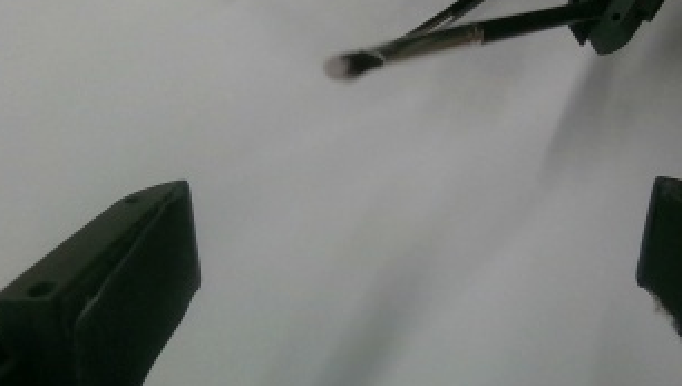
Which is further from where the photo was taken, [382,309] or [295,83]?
[295,83]

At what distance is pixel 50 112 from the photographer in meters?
0.241

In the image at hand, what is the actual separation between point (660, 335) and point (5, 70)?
328 millimetres

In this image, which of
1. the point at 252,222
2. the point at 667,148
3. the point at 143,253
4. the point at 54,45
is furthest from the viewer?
the point at 54,45

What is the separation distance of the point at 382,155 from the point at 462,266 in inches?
2.56

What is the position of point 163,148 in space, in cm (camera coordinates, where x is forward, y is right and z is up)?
(22.9, -8.2, 2.1)

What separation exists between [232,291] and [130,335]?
11.9 centimetres

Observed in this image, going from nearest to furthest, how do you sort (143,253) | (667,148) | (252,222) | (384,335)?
(143,253) < (384,335) < (252,222) < (667,148)

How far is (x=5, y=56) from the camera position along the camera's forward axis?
26.2 centimetres

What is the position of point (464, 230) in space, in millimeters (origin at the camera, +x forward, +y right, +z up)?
(207, 53, -16)

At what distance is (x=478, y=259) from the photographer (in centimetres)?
19.8

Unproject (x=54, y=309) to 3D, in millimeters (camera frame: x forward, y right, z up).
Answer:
(60, -34, -14)

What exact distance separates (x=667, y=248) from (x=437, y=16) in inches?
9.10

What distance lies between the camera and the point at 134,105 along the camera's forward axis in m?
0.244

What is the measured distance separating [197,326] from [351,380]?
0.194 ft

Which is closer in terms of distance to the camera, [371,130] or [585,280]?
[585,280]

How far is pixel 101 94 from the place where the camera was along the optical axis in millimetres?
248

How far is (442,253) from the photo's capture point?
200 mm

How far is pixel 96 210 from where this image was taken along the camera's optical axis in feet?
0.687

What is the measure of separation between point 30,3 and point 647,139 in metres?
0.355

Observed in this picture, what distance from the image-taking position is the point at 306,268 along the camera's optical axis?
196mm

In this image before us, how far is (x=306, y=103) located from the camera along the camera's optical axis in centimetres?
24.7

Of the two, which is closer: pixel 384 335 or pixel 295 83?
pixel 384 335
